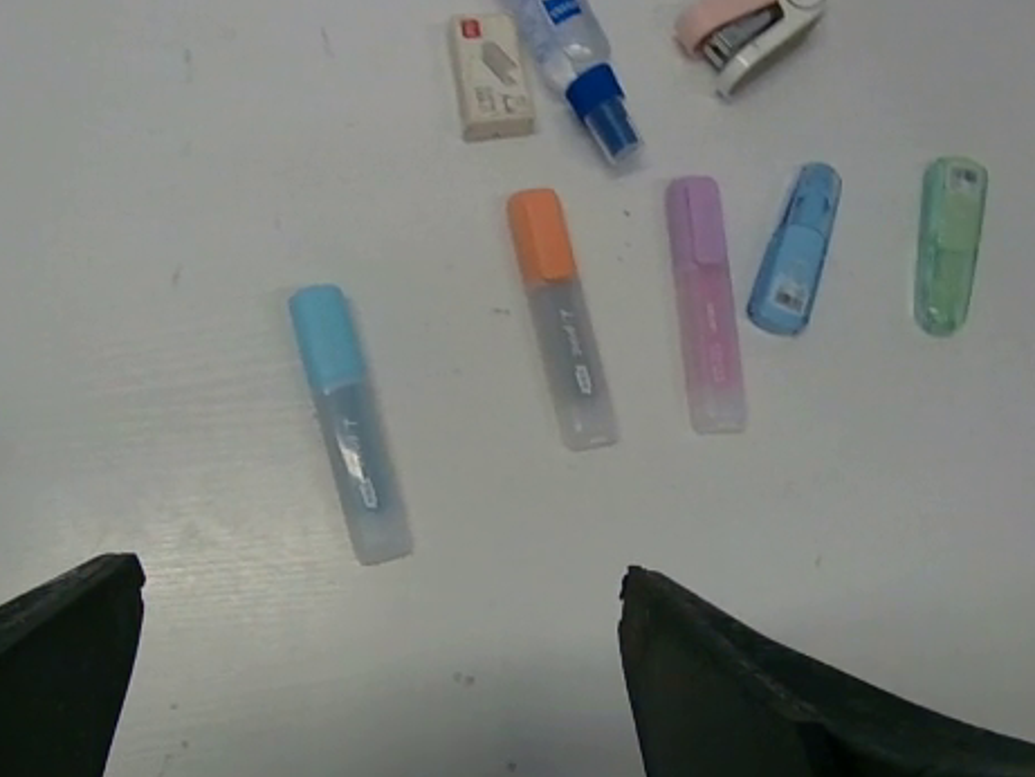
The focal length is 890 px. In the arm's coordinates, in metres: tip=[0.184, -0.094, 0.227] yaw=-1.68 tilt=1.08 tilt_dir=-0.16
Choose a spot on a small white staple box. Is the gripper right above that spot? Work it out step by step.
Small white staple box: pixel (492, 93)
Where the gripper would land: (341, 627)
Error right in the image ≈ 0.060 m
Error up in the image ≈ 0.236 m
Image right, in the arm's axes = (cos(yaw), sin(yaw)) = (cos(-1.68), sin(-1.68)) = (-0.109, -0.994)
Image up, in the arm's axes = (-sin(yaw), cos(yaw)) = (0.994, -0.109)
Move = error right · image right + error up · image up = 0.060 · (-0.109, -0.994) + 0.236 · (0.994, -0.109) = (0.228, -0.085) m
Goal = tip + move = (0.184, -0.094) + (0.228, -0.085) = (0.412, -0.179) m
Distance to move = √(0.228² + (-0.085)²) = 0.243 m
Lined up (within 0.02 m)? 0.243 ≥ 0.02, so no
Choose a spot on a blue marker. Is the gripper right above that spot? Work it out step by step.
Blue marker: pixel (786, 284)
Where the gripper would land: (341, 627)
Error right in the image ≈ 0.193 m
Error up in the image ≈ 0.154 m
Image right, in the arm's axes = (cos(yaw), sin(yaw)) = (cos(-1.68), sin(-1.68)) = (-0.109, -0.994)
Image up, in the arm's axes = (-sin(yaw), cos(yaw)) = (0.994, -0.109)
Move = error right · image right + error up · image up = 0.193 · (-0.109, -0.994) + 0.154 · (0.994, -0.109) = (0.132, -0.209) m
Goal = tip + move = (0.184, -0.094) + (0.132, -0.209) = (0.316, -0.303) m
Distance to move = √(0.132² + (-0.209)²) = 0.247 m
Lined up (within 0.02 m)? 0.247 ≥ 0.02, so no
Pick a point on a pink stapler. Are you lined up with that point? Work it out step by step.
Pink stapler: pixel (748, 25)
Where the gripper would land: (341, 627)
Error right in the image ≈ 0.180 m
Error up in the image ≈ 0.276 m
Image right, in the arm's axes = (cos(yaw), sin(yaw)) = (cos(-1.68), sin(-1.68)) = (-0.109, -0.994)
Image up, in the arm's axes = (-sin(yaw), cos(yaw)) = (0.994, -0.109)
Move = error right · image right + error up · image up = 0.180 · (-0.109, -0.994) + 0.276 · (0.994, -0.109) = (0.255, -0.209) m
Goal = tip + move = (0.184, -0.094) + (0.255, -0.209) = (0.439, -0.303) m
Distance to move = √(0.255² + (-0.209)²) = 0.330 m
Lined up (within 0.02 m)? 0.330 ≥ 0.02, so no
